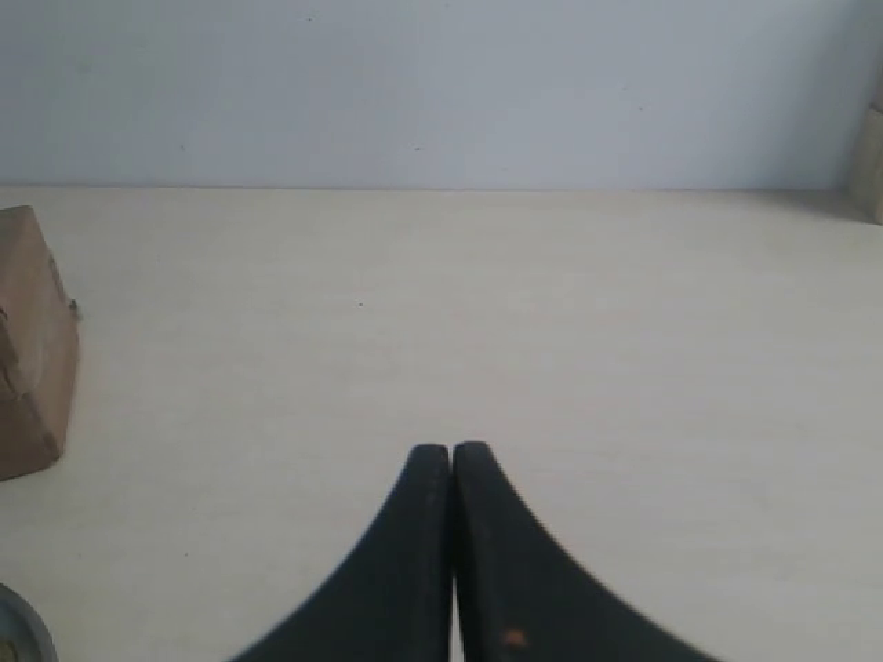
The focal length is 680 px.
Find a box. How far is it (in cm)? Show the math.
Pixel: (37, 317)
Opposite edges: (39, 228), (39, 469)
Apparent span = 469 - 228 = 241 px
Physical span: about 15.2 cm
Distance = focal length * physical span / apparent span = 680 * 15.2 / 241 = 42.9 cm
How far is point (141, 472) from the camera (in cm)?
37.8
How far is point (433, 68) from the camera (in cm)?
62.5
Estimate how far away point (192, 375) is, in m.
0.448
